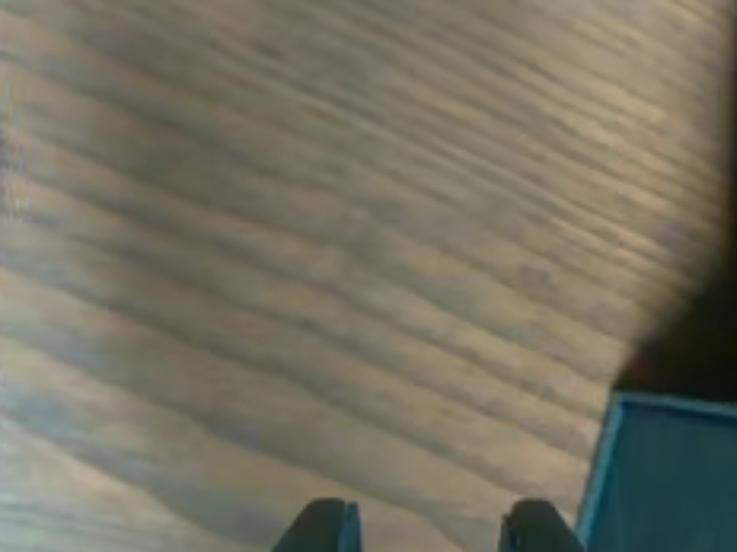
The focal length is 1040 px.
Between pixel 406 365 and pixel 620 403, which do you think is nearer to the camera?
pixel 406 365

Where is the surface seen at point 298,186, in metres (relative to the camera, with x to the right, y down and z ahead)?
(-0.016, -0.021, 0.246)

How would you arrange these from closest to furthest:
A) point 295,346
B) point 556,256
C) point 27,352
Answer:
1. point 27,352
2. point 295,346
3. point 556,256

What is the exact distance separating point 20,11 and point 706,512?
0.619ft

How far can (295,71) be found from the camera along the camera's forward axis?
9.66 inches

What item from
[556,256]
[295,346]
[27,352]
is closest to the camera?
[27,352]

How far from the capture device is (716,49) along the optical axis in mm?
295

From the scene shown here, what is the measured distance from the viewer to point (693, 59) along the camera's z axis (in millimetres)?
291

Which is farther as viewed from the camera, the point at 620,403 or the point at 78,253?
the point at 620,403

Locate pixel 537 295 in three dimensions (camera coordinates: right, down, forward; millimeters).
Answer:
(44, 5, 271)

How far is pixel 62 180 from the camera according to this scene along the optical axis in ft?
0.739

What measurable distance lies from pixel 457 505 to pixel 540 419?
31mm

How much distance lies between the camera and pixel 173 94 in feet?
0.770

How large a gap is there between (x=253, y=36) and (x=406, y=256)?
65 mm

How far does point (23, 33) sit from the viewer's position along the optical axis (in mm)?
222

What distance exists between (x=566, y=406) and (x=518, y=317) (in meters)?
0.028

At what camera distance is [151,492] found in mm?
233

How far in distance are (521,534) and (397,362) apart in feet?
0.555

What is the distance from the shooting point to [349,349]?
0.251m

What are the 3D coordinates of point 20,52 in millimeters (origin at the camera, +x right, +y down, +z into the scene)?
(-74, -48, 222)

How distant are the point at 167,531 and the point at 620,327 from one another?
0.128 metres

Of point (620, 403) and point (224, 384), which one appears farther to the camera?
point (620, 403)

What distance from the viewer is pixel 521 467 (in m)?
0.269
